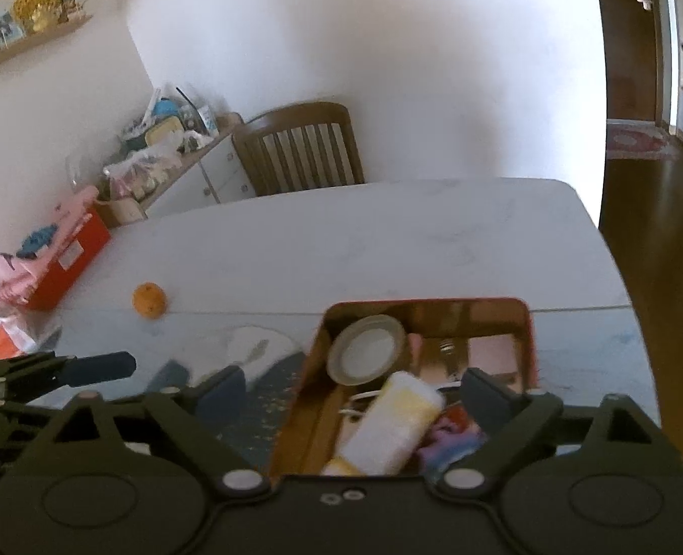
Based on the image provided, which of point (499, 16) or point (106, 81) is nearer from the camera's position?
point (499, 16)

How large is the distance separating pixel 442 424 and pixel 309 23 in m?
1.187

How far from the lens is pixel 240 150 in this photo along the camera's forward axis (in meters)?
1.261

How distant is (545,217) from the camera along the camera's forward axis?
44.2 cm

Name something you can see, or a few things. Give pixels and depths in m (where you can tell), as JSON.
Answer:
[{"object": "table", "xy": [363, 232], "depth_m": 0.530}, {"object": "tape roll", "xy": [368, 350], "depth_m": 0.324}, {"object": "red tin", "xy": [527, 339]}, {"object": "orange", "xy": [148, 299], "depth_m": 0.507}]

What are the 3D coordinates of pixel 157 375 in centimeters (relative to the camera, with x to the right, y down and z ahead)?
(-24.0, 12.6, 43.4)

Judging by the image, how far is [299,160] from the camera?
1289mm

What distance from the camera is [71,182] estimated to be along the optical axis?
881 mm

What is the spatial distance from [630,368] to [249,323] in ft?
1.394

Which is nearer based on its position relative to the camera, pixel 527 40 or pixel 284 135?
pixel 527 40

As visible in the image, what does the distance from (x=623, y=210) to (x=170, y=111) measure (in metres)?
2.036

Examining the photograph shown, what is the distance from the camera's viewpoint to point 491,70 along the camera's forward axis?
0.952 metres

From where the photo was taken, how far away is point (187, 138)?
1.119m

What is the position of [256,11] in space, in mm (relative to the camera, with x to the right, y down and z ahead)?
(-286, -875, 985)

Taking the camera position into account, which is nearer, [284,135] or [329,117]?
[329,117]

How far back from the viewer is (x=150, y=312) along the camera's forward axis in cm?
51.5

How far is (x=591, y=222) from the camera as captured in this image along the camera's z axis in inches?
16.07

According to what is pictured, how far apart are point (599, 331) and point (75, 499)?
1.274 ft
